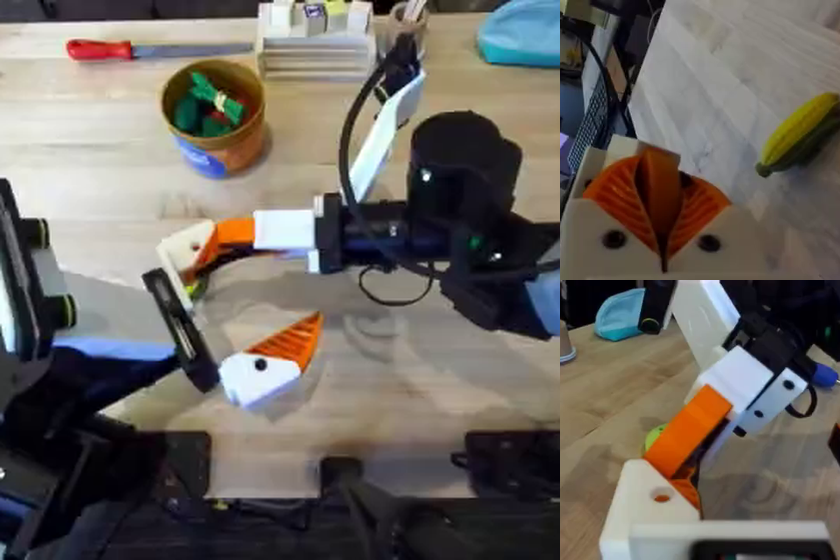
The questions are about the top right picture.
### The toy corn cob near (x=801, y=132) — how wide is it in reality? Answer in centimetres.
approximately 4.0 cm

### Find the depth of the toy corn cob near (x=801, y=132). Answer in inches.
approximately 10.4 in

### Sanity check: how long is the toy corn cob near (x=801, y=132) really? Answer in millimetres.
approximately 94 mm

